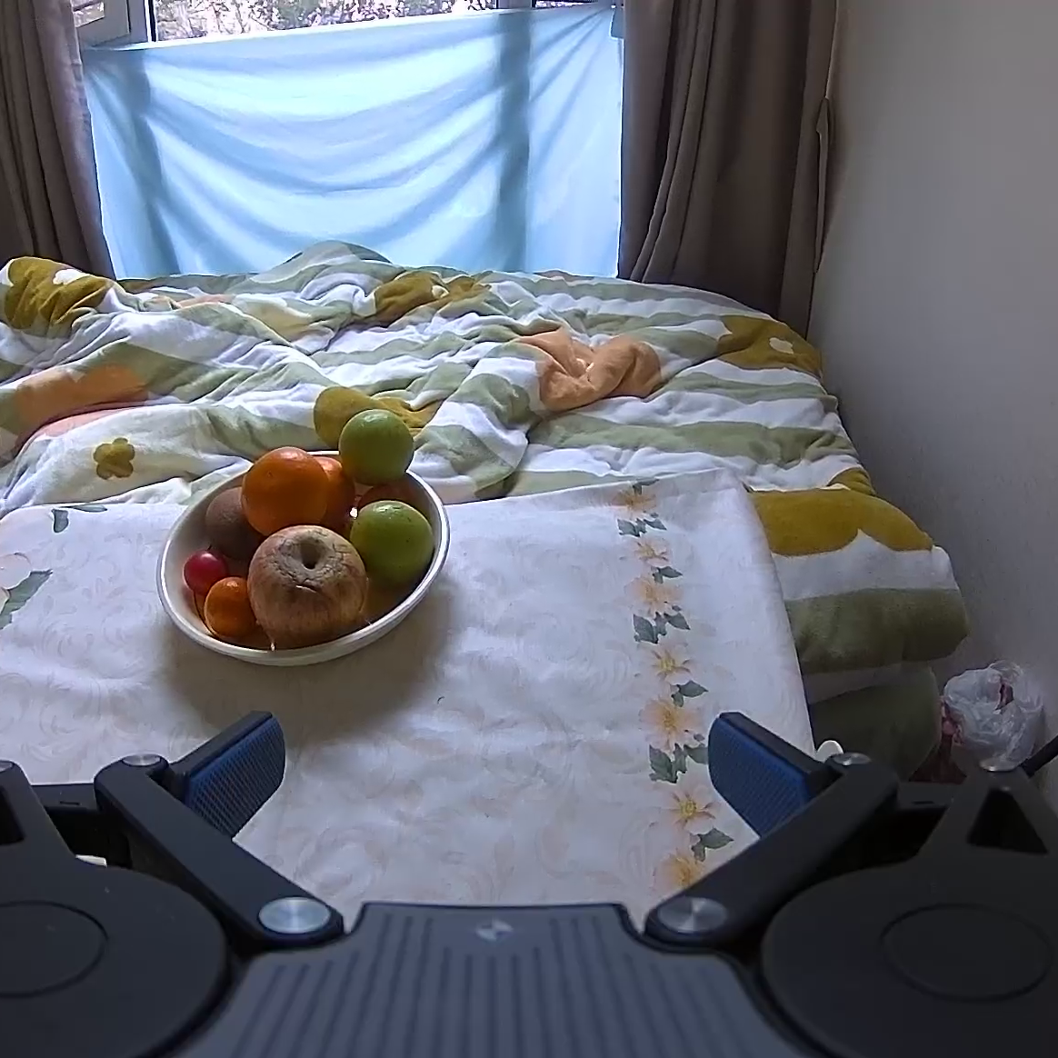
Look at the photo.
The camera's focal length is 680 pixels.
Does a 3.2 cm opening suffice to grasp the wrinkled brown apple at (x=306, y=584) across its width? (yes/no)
No.
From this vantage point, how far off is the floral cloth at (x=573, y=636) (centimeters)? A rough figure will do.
41 cm.
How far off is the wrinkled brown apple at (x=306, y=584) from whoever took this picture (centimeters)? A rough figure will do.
36 cm.
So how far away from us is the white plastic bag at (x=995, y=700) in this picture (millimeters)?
641 mm.
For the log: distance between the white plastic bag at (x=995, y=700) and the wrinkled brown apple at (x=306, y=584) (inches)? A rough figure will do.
31 in.
